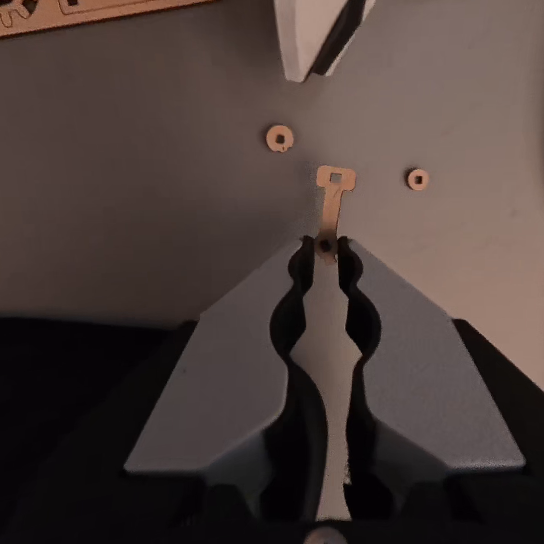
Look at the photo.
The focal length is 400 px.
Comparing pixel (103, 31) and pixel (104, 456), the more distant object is pixel (103, 31).
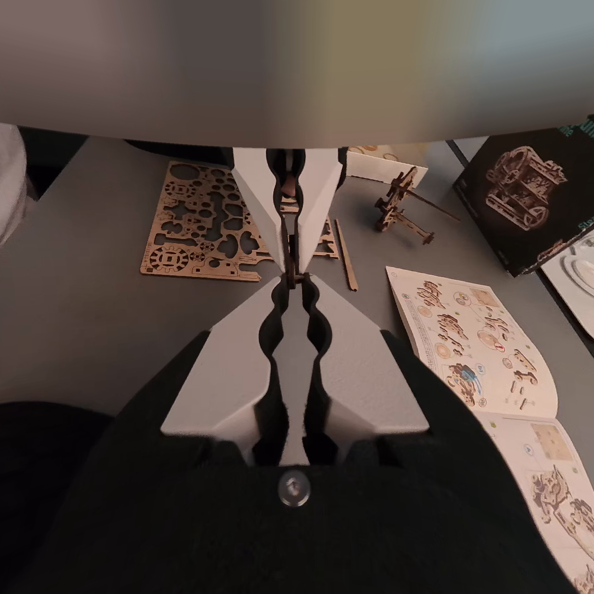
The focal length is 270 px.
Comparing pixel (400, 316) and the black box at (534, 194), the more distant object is the black box at (534, 194).
